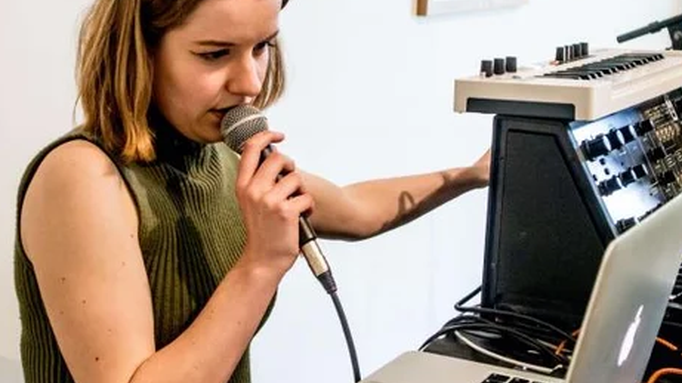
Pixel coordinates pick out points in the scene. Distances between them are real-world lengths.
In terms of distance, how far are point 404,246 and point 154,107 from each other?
168 centimetres

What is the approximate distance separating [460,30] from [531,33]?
55 cm

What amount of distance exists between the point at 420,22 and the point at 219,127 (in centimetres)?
160

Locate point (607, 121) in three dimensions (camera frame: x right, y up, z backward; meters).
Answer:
(0.36, 0.10, -1.65)

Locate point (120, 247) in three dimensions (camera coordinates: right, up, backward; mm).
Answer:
(-218, -56, -1169)

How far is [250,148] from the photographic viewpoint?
119cm

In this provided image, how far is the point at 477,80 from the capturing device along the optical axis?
1.56 meters

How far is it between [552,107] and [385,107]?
118 centimetres

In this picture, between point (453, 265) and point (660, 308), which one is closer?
point (660, 308)

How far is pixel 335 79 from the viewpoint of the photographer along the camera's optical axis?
2.45m

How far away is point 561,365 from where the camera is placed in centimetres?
143

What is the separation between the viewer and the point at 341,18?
7.99 ft

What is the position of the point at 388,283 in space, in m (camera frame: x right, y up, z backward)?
(0.11, -0.22, -2.85)

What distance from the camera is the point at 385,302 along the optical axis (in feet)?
9.35

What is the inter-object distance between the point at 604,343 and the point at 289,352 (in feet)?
4.99

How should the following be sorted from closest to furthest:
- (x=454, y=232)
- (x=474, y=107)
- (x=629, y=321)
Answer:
(x=629, y=321), (x=474, y=107), (x=454, y=232)

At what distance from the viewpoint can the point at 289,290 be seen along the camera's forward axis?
240 centimetres

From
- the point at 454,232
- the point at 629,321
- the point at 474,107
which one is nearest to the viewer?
the point at 629,321

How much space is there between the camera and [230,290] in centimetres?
118

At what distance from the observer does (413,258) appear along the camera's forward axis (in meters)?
2.98

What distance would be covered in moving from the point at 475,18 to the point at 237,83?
1929mm

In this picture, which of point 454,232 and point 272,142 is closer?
point 272,142
